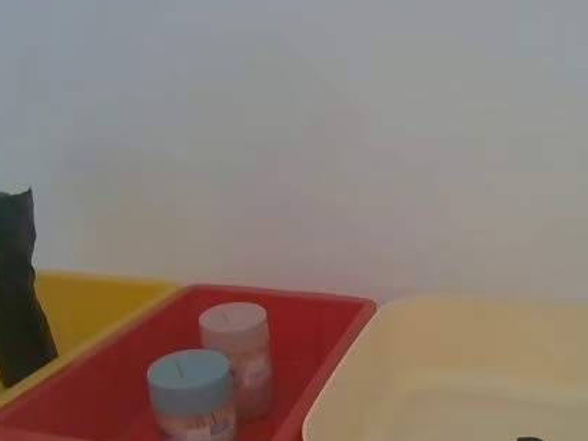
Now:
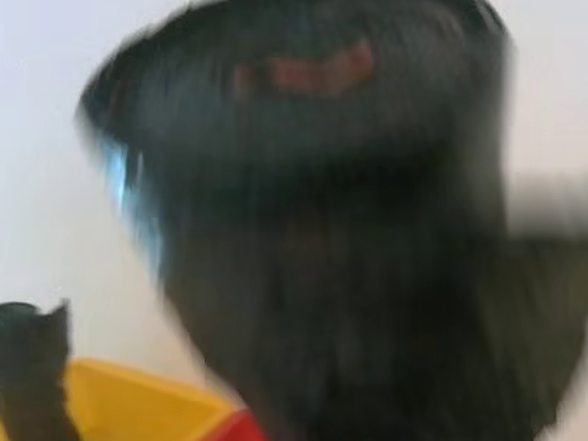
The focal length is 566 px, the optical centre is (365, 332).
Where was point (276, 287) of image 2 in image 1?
moved
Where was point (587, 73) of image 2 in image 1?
out of view
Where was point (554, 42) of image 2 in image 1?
out of view
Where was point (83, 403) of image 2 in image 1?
hidden
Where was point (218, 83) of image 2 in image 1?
out of view
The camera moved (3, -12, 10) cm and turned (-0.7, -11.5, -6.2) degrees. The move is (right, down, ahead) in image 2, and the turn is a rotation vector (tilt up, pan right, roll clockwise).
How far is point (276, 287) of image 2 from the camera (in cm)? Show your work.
In image 1: it moved, so can't triangulate
Depth ≈ 7.3 cm
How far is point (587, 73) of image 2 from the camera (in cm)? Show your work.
In image 1: out of view, so can't triangulate
Depth ≈ 27.1 cm
